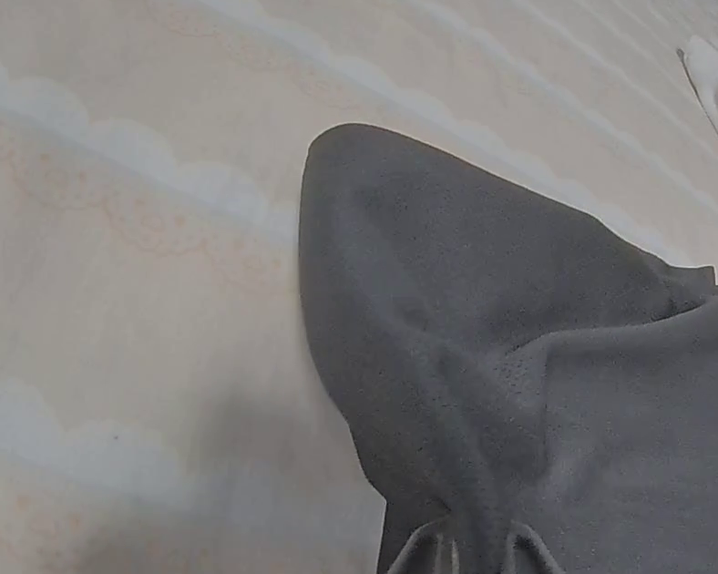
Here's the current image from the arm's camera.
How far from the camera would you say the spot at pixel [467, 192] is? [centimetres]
Depth: 14.9 cm.
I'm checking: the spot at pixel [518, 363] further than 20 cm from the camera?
nope
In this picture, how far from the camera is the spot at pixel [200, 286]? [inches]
Around 4.9 in.
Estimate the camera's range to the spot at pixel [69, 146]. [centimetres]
The spot at pixel [69, 146] sits about 12.2 cm away.
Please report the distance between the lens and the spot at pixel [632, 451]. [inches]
Roughly 5.7 in from the viewpoint.
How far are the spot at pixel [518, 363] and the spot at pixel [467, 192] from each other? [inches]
It's about 2.2 in.
